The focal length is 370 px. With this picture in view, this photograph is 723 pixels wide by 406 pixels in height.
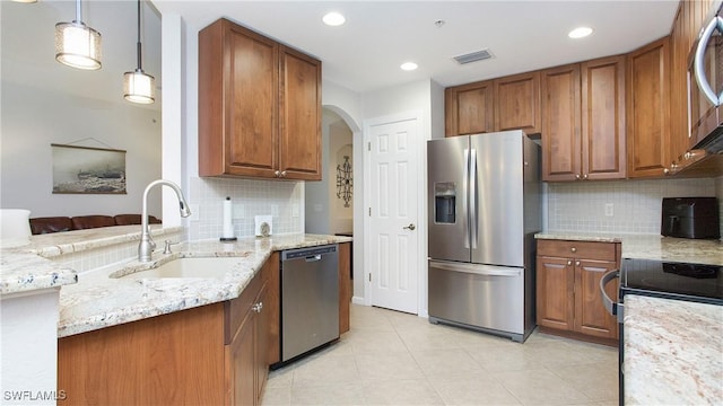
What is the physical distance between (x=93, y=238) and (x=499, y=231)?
8.92 feet

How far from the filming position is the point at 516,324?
9.74ft

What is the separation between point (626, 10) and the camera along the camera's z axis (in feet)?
7.70

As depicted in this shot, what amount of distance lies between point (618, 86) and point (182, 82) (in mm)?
3401

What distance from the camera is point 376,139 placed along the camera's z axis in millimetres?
3988

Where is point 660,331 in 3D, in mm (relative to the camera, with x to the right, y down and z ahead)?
(678, 291, 836)

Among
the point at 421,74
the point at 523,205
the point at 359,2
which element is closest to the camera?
the point at 359,2

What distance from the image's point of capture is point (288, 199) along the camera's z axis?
3.33 meters

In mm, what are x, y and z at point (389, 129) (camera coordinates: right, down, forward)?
(293, -783, 3898)

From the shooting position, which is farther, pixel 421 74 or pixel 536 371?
pixel 421 74

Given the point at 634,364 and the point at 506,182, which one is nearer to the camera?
the point at 634,364

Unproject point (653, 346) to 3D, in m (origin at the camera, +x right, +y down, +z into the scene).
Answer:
(0.63, 0.31, 0.80)

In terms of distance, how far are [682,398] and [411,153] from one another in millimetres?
3143

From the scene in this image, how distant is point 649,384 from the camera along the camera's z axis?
761 millimetres

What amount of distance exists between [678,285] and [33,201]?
656cm

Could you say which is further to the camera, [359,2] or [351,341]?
[351,341]

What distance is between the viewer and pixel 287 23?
98.8 inches

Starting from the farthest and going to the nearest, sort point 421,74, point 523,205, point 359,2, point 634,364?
point 421,74 → point 523,205 → point 359,2 → point 634,364

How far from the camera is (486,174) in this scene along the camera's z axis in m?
3.09

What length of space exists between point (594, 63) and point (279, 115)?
8.74 feet

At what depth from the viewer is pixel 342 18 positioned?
2.44m

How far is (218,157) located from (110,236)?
0.92 metres

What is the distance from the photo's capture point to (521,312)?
9.71 feet
